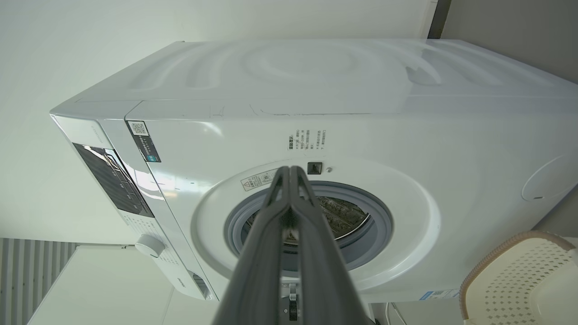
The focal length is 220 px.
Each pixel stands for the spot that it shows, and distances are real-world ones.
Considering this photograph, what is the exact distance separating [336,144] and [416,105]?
115 mm

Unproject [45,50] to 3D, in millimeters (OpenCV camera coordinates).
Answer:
(-866, -392, 742)

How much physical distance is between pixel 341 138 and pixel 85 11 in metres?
0.958

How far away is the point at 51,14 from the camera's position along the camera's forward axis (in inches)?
26.72

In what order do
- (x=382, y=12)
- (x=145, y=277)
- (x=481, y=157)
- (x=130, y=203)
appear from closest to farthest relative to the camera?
1. (x=481, y=157)
2. (x=130, y=203)
3. (x=382, y=12)
4. (x=145, y=277)

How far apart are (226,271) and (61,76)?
0.956m

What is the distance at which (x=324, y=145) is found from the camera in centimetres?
29.5

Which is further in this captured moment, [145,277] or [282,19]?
[145,277]

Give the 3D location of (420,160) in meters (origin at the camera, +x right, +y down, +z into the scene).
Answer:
(0.186, 0.000, 0.311)

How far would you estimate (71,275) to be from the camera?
1251 mm

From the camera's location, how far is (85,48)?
0.757 meters

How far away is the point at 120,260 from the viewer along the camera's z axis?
1.353 m

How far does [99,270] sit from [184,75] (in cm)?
154.1

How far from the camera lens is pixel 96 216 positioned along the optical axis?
126.0 centimetres

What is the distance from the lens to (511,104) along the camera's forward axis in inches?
11.42

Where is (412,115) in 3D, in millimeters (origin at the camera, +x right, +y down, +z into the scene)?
(153, -55, 272)

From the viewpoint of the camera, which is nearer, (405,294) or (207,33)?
(405,294)

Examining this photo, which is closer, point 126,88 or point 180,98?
point 180,98

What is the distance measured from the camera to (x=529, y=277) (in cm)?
42.1

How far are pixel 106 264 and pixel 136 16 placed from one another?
1.415 m

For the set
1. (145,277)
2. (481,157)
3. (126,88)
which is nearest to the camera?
(481,157)

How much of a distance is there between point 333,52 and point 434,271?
22.70 inches

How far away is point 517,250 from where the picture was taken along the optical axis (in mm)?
363
